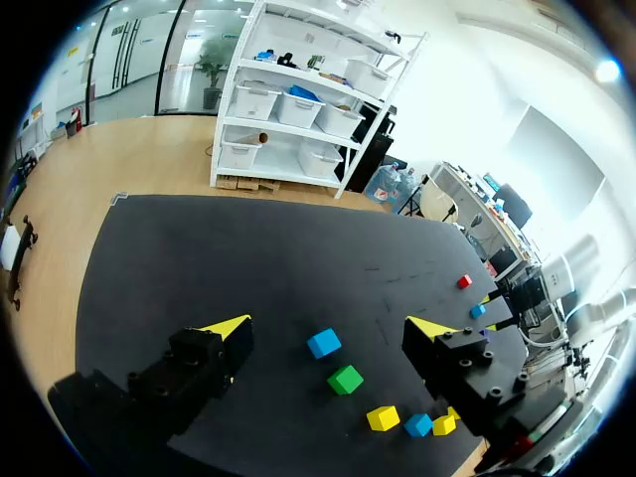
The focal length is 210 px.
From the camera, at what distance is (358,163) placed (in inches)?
72.58

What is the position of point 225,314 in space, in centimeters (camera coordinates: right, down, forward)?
(-13.7, 9.6, 24.4)

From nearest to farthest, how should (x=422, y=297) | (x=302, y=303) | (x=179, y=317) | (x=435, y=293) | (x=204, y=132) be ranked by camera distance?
(x=179, y=317), (x=302, y=303), (x=422, y=297), (x=435, y=293), (x=204, y=132)

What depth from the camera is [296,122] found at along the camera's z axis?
1258 millimetres

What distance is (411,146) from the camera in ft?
7.324

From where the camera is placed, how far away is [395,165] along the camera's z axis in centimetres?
204.1

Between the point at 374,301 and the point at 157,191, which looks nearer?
the point at 374,301

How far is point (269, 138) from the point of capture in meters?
1.727

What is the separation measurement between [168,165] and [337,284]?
71.90 inches

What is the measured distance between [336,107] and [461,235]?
3.813 ft

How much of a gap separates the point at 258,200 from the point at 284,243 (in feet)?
0.404

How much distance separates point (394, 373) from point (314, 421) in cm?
15.2

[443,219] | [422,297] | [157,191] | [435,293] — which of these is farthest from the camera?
[443,219]

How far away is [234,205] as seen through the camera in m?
0.379

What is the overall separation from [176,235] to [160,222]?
0.048 meters

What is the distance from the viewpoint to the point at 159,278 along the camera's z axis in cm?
22.4

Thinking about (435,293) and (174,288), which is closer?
(174,288)

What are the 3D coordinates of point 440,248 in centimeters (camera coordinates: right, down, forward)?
(37.1, 2.0, 61.5)

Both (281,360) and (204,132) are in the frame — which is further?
(204,132)

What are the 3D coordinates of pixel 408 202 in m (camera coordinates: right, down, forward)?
(0.773, -0.386, 1.858)

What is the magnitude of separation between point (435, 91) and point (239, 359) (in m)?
2.740

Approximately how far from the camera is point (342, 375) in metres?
0.226

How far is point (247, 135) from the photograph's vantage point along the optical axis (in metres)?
1.316
